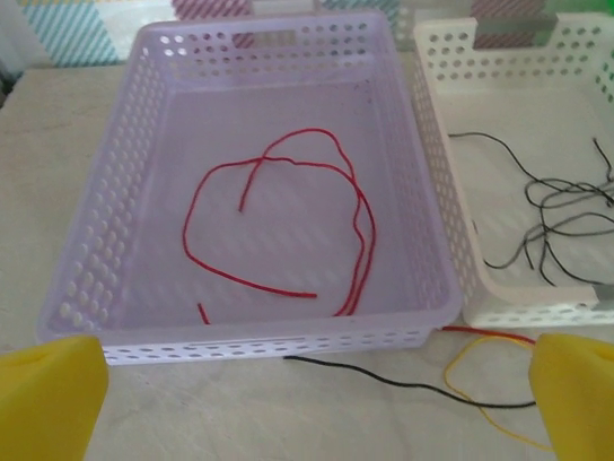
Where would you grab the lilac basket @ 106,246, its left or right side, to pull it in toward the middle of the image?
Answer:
Right
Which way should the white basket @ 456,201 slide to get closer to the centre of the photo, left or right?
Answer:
Left
